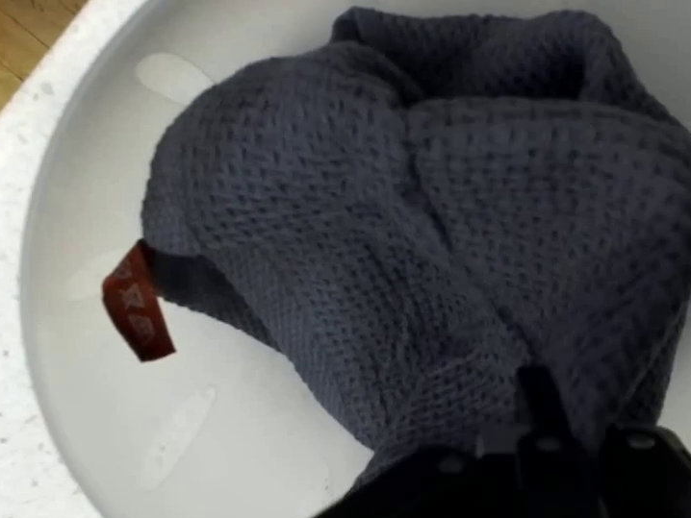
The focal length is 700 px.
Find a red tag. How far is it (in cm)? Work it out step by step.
Pixel: (132, 301)
Edges: (122, 260), (147, 360)
Size in the image = √((147 − 122)² + (360 − 260)²) = 103 px
True size ≈ 2.8 cm
Depth = focal length × true size / size in the image = 700 × 2.8 / 103 = 19.0 cm
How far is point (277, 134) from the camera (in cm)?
16.7
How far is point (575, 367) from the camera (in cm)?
14.3
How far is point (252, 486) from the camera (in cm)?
24.9
